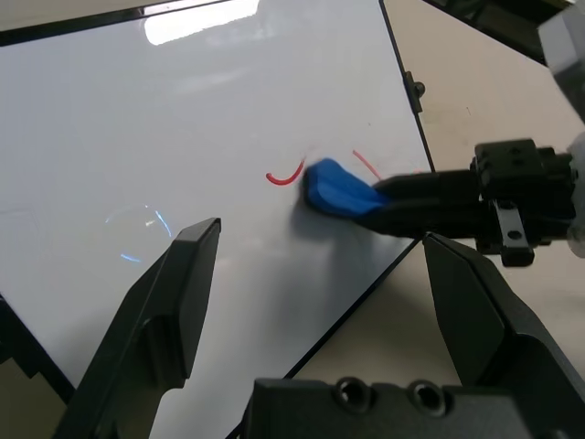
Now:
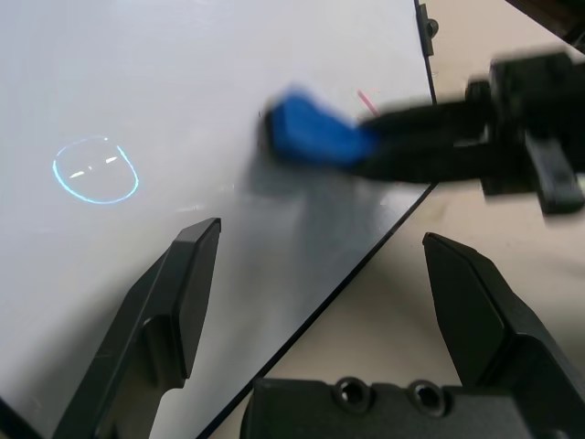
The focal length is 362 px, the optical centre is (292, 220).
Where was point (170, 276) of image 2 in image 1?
on the gripper
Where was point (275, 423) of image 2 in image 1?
on the gripper
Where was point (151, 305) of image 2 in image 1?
on the gripper
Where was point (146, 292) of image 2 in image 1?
on the gripper
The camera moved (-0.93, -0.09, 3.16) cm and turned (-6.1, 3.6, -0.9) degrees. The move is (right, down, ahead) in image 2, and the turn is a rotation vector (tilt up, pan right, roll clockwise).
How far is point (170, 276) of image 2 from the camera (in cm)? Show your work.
Match in image 1: it moves with the camera, so can't triangulate
Depth ≈ 8.7 cm
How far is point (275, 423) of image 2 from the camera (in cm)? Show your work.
Match in image 1: it moves with the camera, so can't triangulate
Depth ≈ 5.4 cm
